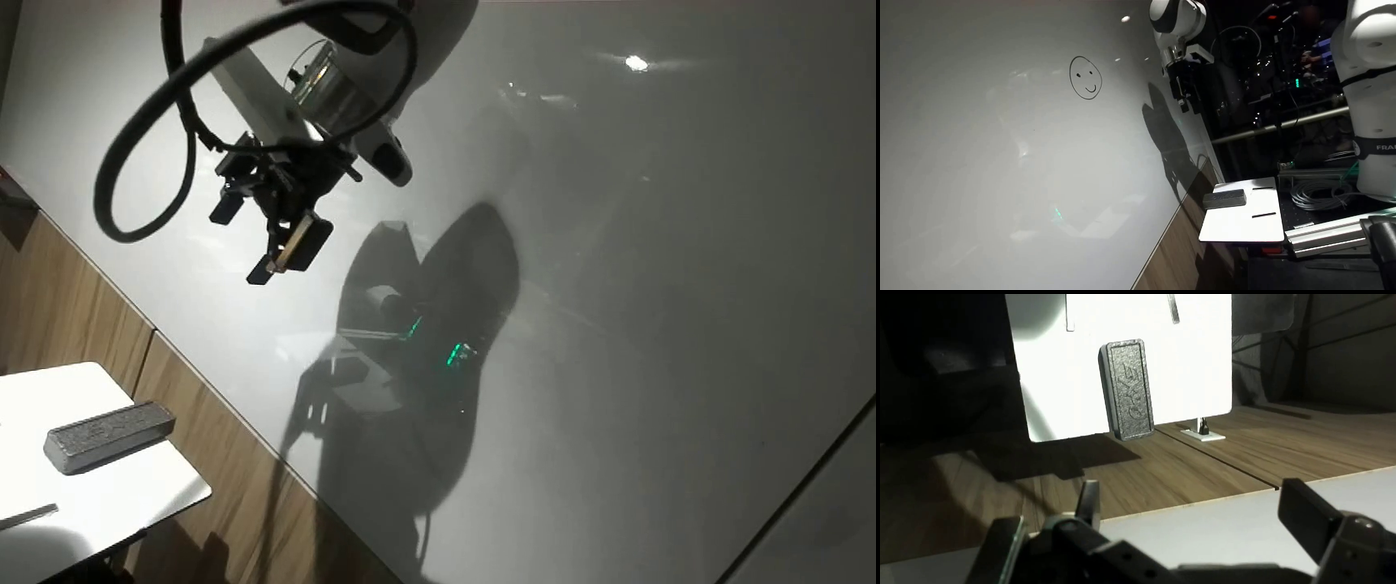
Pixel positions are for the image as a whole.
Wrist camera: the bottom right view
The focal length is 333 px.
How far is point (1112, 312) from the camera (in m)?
0.42
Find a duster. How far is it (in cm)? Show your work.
Position in the image: (1129, 392)
Opposite edges: (1119, 341), (1132, 439)
Span in pixels = √((1132 − 1119)² + (439 − 341)²) = 99 px
Actual span ≈ 12.2 cm
Distance from the camera = focal length × actual span / span in pixels = 333 × 12.2 / 99 = 41.0 cm
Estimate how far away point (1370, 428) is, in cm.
100.5
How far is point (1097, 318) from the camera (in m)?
0.42
